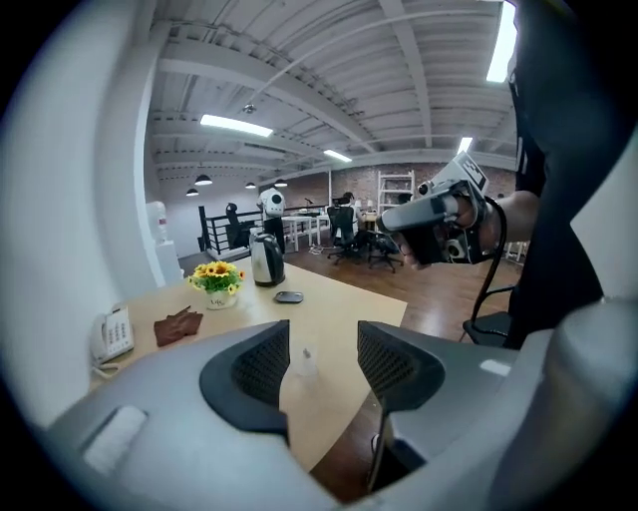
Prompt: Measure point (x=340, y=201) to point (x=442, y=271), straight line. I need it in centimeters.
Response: roughly 218.2cm

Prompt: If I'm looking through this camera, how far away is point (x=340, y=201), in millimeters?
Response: roughly 2365mm

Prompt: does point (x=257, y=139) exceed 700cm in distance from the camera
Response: no

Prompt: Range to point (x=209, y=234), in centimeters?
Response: roughly 304.5cm

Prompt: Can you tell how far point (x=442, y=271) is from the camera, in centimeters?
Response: roughly 223.5cm

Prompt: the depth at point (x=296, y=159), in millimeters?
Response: roughly 4516mm

